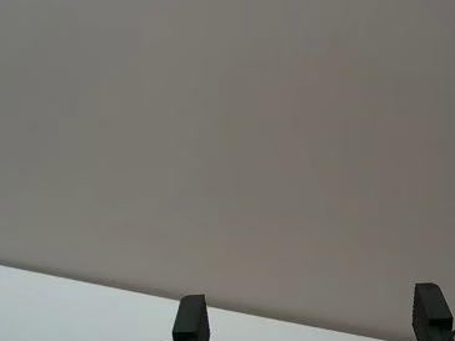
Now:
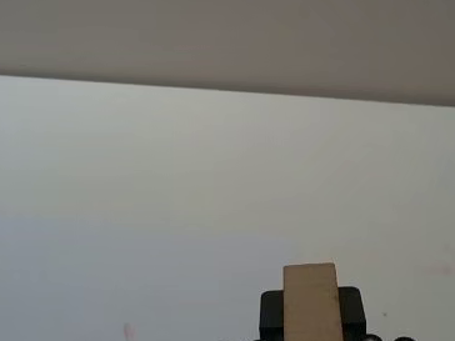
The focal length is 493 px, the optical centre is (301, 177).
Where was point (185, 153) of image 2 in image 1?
out of view
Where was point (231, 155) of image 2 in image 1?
out of view
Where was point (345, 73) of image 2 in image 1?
[370, 312]
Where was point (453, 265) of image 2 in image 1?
out of view
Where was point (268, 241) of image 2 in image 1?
out of view
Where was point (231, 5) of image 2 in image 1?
[273, 248]
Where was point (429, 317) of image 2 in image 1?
out of view
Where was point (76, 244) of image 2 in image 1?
out of view
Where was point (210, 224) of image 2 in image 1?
out of view
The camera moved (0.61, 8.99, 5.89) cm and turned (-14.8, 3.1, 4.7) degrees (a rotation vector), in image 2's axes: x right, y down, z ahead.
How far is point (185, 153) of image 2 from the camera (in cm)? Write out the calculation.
In image 1: out of view, so can't triangulate
Estimated depth ≈ 36.1 cm
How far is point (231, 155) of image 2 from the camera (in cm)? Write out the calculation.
In image 1: out of view, so can't triangulate
Estimated depth ≈ 36.1 cm
